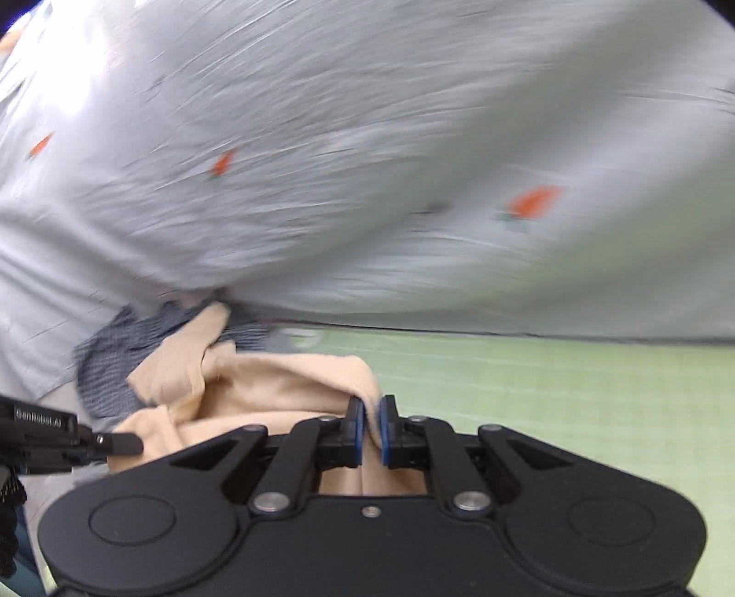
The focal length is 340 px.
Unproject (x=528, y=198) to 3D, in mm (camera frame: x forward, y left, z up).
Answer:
(334, -170, 133)

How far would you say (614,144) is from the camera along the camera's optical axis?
0.25 m

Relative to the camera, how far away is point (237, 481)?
0.214 ft

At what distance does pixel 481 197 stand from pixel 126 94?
24.48 inches

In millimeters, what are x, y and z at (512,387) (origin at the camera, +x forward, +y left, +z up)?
(333, -144, -73)

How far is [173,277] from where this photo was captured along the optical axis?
2.004 ft

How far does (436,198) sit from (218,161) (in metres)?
0.34

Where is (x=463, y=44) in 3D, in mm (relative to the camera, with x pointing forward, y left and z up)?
(267, -93, 291)

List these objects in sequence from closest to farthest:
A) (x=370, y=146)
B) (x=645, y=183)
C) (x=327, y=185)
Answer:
(x=645, y=183) < (x=370, y=146) < (x=327, y=185)

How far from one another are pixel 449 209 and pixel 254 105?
30.9 cm

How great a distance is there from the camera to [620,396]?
273 mm

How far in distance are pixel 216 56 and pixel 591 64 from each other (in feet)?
1.57

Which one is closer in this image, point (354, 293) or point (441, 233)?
point (441, 233)

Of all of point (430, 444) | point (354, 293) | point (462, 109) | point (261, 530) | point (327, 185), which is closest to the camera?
point (261, 530)

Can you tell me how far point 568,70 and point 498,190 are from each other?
168 mm

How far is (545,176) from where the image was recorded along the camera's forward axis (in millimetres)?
314

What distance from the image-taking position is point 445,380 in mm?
371

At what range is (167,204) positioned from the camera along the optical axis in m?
0.52

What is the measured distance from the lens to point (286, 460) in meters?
0.07

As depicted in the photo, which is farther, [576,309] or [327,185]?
[327,185]

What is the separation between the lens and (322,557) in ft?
0.14

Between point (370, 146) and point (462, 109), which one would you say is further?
point (370, 146)

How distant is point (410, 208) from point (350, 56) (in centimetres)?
21.6
